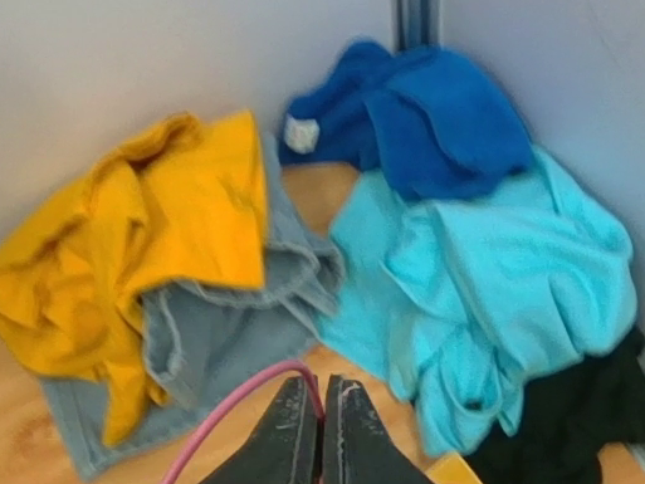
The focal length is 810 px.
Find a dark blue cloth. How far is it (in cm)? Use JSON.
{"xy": [409, 112], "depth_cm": 59.1}
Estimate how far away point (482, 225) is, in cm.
52.2
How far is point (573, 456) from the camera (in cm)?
53.9
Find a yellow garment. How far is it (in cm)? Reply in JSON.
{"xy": [157, 219], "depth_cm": 49.6}
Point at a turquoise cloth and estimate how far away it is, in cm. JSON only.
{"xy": [487, 292], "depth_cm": 51.0}
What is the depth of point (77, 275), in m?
0.565
